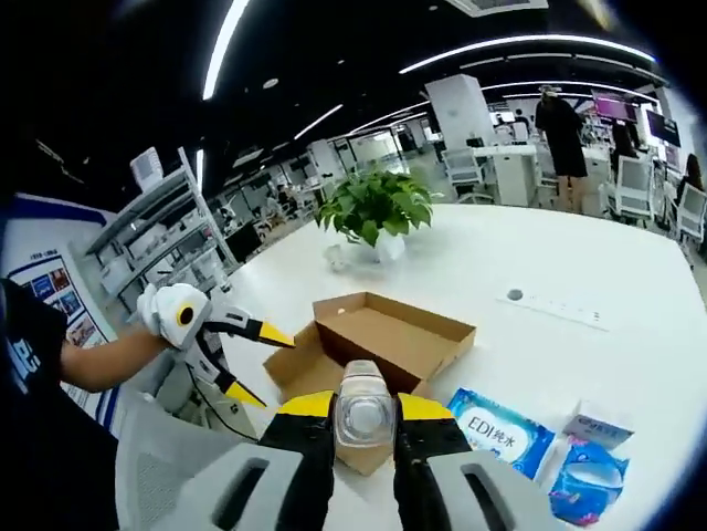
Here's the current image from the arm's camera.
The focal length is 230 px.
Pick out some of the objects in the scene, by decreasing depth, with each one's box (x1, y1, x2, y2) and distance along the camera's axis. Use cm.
computer monitor: [489, 111, 515, 126]; 396.0 cm
white office chair: [511, 122, 529, 143]; 338.0 cm
white office chair: [442, 147, 494, 202]; 272.5 cm
white office chair: [536, 144, 558, 208]; 201.4 cm
green potted plant: [315, 169, 432, 259]; 67.3 cm
brown cardboard box: [264, 292, 476, 476]; 40.8 cm
blue tissue pack: [447, 388, 555, 479]; 20.6 cm

